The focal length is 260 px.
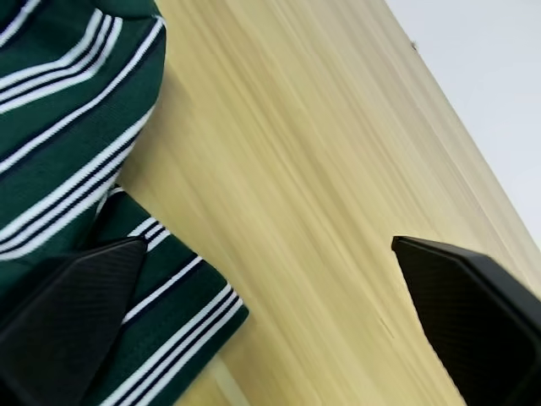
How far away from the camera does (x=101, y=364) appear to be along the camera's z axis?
0.238 feet

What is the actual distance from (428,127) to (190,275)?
0.382 meters

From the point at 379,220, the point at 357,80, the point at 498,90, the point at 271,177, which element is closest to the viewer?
the point at 271,177

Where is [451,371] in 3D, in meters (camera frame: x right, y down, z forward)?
(0.047, 0.040, 0.067)

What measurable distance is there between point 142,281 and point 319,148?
0.146m

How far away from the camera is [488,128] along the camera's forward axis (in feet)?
1.636

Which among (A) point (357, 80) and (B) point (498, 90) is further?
(B) point (498, 90)

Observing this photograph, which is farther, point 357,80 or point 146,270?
point 357,80

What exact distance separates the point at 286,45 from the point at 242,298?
203 millimetres

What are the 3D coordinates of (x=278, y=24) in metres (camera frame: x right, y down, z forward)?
(0.006, -0.162, 0.214)

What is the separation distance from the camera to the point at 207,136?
0.443ft

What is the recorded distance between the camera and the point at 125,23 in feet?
0.380

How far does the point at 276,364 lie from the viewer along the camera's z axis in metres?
0.112

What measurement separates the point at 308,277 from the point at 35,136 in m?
0.128

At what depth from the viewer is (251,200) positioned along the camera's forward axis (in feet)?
0.452

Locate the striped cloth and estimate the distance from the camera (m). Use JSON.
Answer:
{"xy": [59, 102], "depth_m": 0.093}

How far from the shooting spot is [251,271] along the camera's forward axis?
122 millimetres

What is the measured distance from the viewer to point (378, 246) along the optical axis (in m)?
0.187
